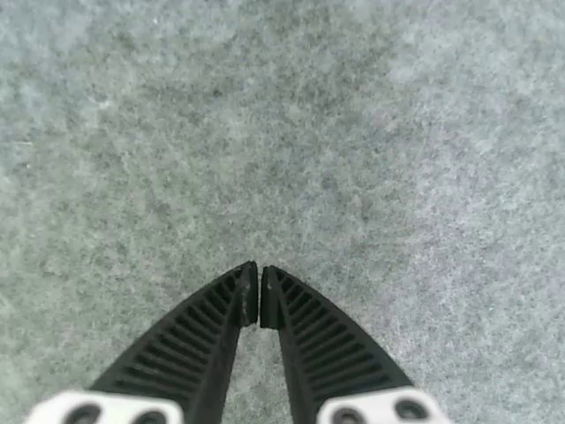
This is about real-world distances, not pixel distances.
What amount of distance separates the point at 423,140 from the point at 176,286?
0.095m

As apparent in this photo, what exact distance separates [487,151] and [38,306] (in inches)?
6.15

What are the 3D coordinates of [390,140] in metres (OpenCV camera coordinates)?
(0.033, -0.024, 0.133)

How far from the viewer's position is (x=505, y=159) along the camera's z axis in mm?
138

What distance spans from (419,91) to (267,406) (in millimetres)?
118

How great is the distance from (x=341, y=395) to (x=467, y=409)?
0.093 metres

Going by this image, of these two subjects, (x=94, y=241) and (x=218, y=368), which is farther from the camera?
(x=94, y=241)

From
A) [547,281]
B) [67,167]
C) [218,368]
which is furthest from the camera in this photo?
[547,281]

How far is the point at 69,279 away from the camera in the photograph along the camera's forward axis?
127 mm

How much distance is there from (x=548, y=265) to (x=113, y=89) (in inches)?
6.25

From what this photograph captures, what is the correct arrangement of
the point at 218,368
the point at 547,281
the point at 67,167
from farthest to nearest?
1. the point at 547,281
2. the point at 67,167
3. the point at 218,368

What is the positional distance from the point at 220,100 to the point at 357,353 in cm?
8.5

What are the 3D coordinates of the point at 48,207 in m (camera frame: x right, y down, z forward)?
(-0.075, -0.002, 0.124)

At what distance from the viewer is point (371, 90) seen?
13.1 centimetres

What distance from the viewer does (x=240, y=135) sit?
127mm

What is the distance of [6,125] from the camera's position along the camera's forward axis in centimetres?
12.0

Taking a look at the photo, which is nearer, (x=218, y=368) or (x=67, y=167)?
(x=218, y=368)

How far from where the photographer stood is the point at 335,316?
102 mm

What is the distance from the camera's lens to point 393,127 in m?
0.133

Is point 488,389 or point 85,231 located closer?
point 85,231

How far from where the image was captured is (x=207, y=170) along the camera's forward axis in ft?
0.418

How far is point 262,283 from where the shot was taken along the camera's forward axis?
0.401ft

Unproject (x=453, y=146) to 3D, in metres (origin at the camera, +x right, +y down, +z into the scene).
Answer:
(0.055, -0.022, 0.135)
